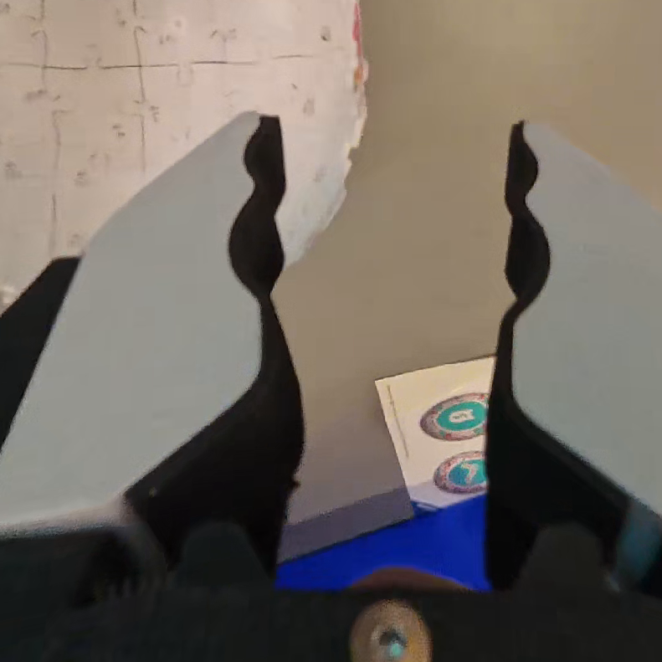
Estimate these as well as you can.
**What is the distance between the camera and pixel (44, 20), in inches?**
5.5 in

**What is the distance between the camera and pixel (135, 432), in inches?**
2.9 in

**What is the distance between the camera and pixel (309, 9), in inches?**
5.3 in

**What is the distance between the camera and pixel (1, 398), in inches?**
3.1 in

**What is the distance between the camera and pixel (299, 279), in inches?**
11.9 in

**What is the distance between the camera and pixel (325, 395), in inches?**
14.3 in

